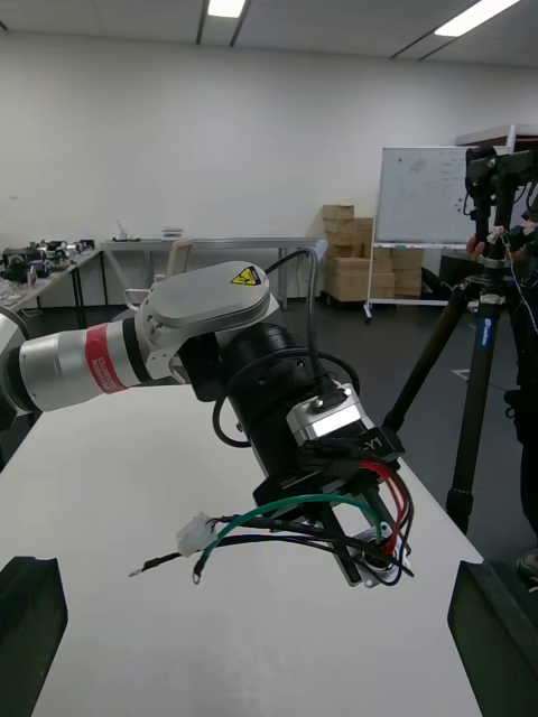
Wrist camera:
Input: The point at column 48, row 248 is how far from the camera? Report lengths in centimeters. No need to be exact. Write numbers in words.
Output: three hundred seventy-one centimetres
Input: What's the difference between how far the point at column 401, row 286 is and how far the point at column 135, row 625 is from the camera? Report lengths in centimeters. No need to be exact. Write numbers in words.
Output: four hundred twenty-seven centimetres
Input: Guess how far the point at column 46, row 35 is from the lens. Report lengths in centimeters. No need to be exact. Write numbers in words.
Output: three hundred ninety-one centimetres
